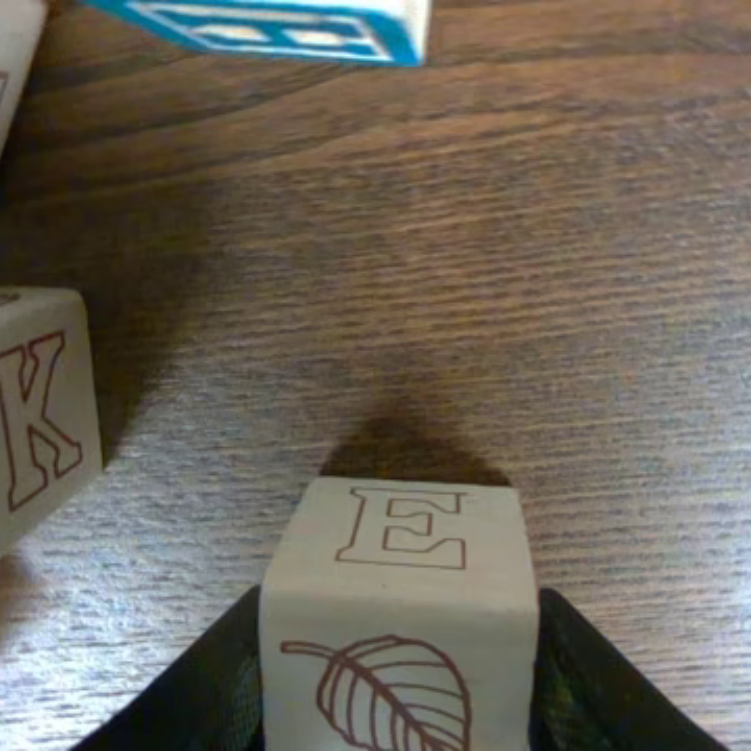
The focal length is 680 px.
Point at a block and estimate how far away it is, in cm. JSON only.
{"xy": [399, 616], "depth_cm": 7.5}
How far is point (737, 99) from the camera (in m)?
0.08
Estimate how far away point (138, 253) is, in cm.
9.7
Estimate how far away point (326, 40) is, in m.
0.07
